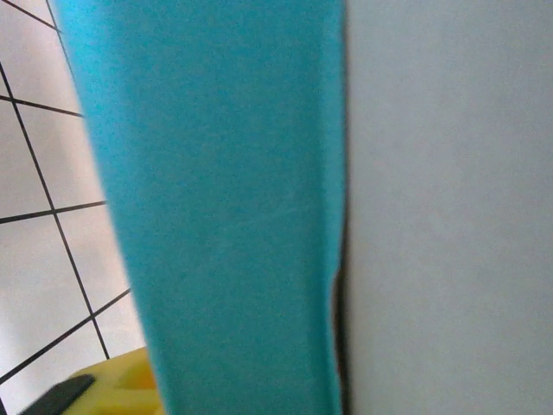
<question>So is the spot at 58,101 further from the camera than 200 mm, would you say? Answer yes or no.</question>
<answer>Yes.</answer>
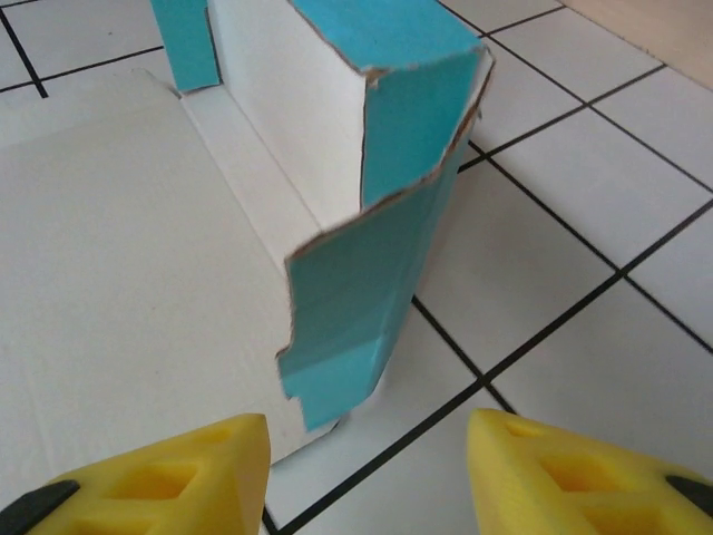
<question>So is the spot at 616,202 further from the camera than 300 mm, would you say? Answer yes or no.</question>
<answer>No.</answer>
